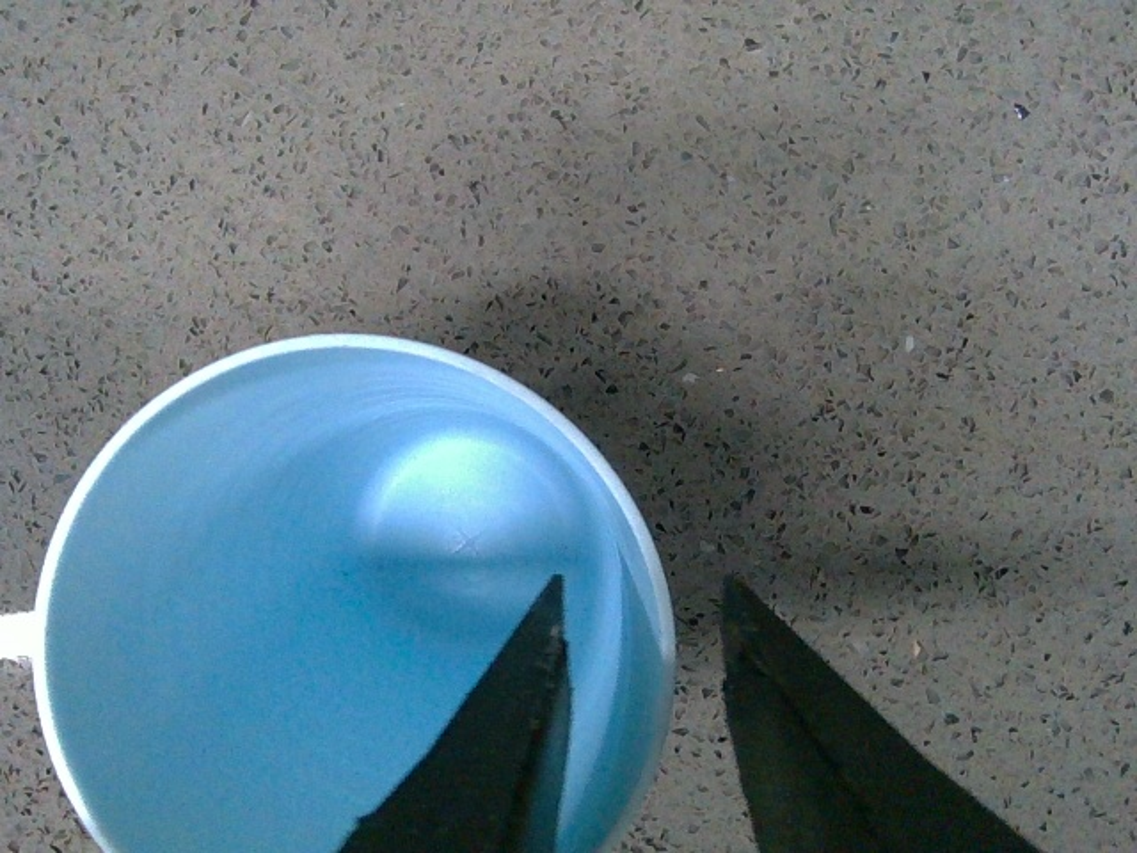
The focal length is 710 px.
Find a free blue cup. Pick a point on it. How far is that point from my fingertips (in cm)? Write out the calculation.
Where the fingertips would meet: at (625, 594), depth ≈ 10.0 cm
Free blue cup: at (286, 555), depth ≈ 13.2 cm
Forward = object depth - fingertip depth = 13.2 - 10.0 = 3.2 cm
Right of the fingertips ≈ -6.1 cm
Down from the fingertips ≈ 0.0 cm
Total distance = sqrt(forward^2 + right^2 + down^2) = sqrt(3.2^2 + (-6.1)^2 + 0.0^2) = 6.9 cm
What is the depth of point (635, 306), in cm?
16.2
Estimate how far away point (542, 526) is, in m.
0.16
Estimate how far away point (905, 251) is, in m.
0.16
